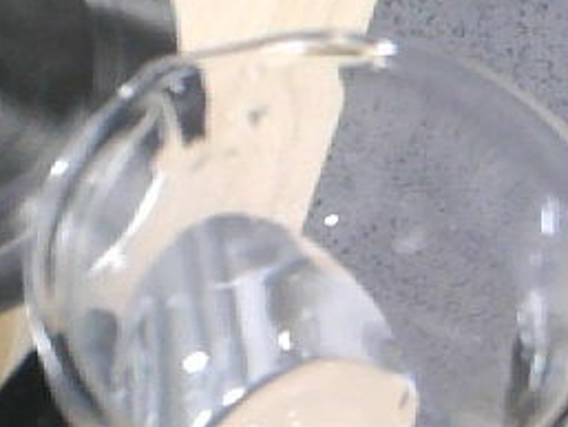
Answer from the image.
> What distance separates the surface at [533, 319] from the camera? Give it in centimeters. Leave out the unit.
11.6
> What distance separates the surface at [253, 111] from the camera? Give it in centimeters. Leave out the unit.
11.4
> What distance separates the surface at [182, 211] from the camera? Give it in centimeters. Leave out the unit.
11.7
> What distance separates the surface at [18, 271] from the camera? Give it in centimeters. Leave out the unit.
12.4
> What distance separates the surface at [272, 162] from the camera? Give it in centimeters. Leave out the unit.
11.9
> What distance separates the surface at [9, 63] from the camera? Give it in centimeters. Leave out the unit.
12.6
